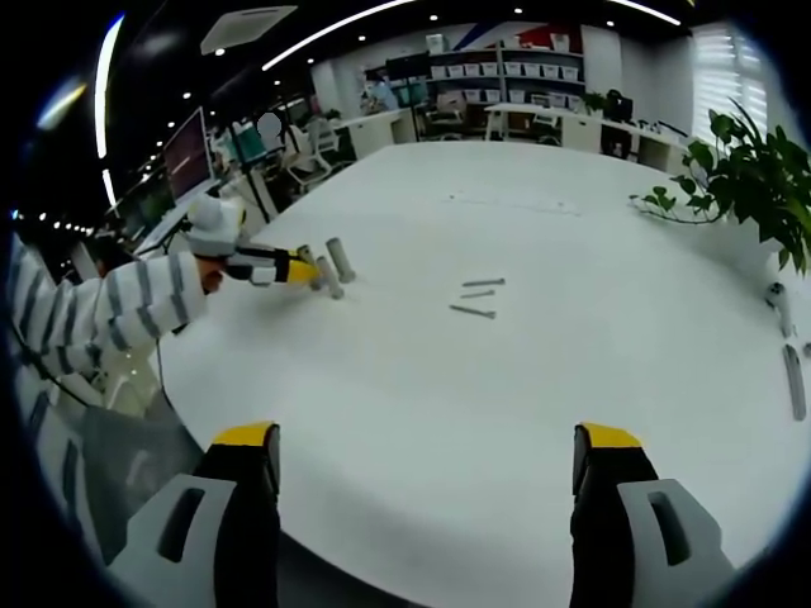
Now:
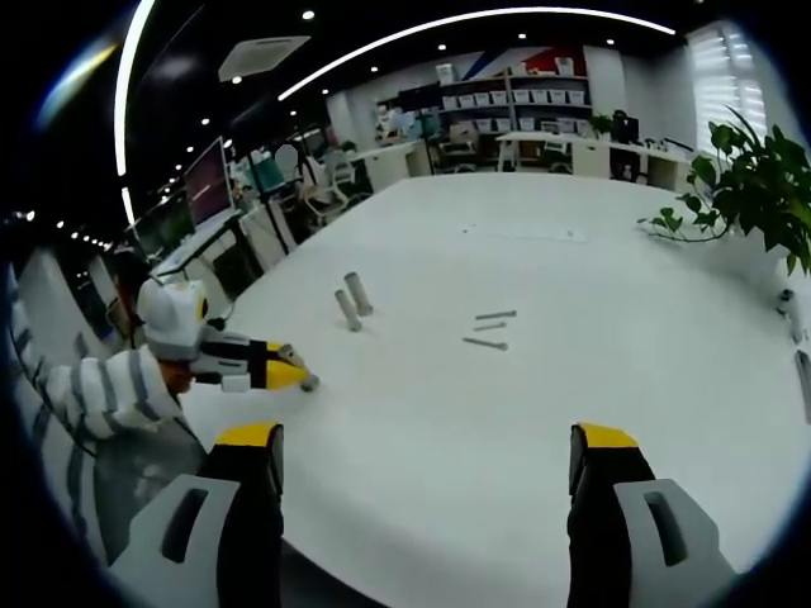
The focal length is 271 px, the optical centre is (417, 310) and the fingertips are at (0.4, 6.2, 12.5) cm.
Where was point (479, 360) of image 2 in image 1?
[464, 328]
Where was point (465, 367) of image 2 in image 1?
[450, 336]
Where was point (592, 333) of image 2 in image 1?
[582, 306]
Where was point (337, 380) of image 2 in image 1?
[317, 345]
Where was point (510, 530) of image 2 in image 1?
[501, 511]
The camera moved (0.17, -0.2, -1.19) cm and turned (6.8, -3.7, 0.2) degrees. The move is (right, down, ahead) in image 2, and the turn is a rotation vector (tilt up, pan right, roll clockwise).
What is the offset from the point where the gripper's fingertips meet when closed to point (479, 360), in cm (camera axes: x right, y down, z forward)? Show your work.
Match in image 1: (464, 328)
Lens distortion: small
Without the rotation = (464, 328) rotated by (-6.8, 3.7, -0.2) degrees = (483, 361)
Parallax in x = 483 - 479 = 4 px, too small to triangulate
Depth by eye ≈ 28.7 cm
Right of the camera ≈ 6.7 cm
Down from the camera ≈ 5.4 cm
From the fingertips = (right, down, depth) - fingertips = (6.7, 5.4, 28.7) - (0.4, 6.2, 12.5) = (6.3, -0.8, 16.2) cm
Is that point where the fingertips would close? no
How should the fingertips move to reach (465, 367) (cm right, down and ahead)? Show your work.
Match in image 1: (450, 336)
Lens distortion: small
Without the rotation = (450, 336) rotated by (-6.8, 3.7, -0.2) degrees = (469, 369)
Parallax in x = 469 - 465 = 4 px, too small to triangulate
Depth by eye ≈ 28.4 cm
Right of the camera ≈ 5.1 cm
Down from the camera ≈ 6.2 cm
From the fingertips = (right, down, depth) - fingertips = (5.1, 6.2, 28.4) - (0.4, 6.2, 12.5) = (4.7, 0.0, 15.9) cm
Is that point where the fingertips would close? no
